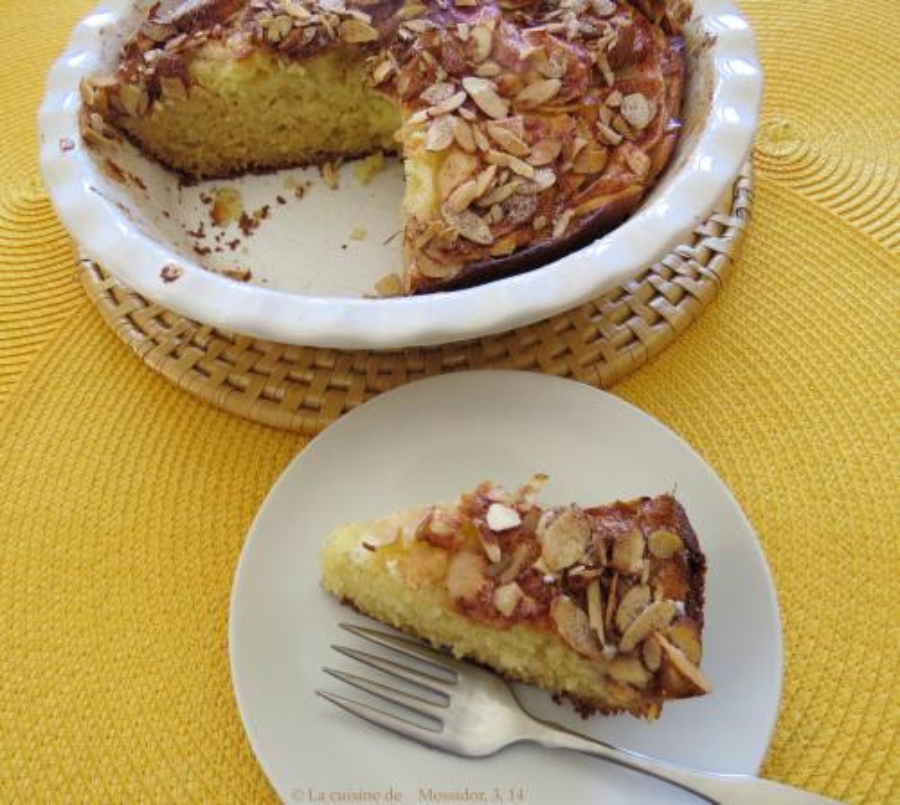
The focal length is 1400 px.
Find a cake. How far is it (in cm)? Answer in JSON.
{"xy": [540, 589], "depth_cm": 39.5}
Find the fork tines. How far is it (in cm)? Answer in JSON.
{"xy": [402, 672], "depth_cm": 40.6}
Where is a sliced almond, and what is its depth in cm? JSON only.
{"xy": [596, 609], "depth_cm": 39.0}
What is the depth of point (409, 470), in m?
0.442
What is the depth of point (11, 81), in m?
0.604
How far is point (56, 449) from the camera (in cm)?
47.1
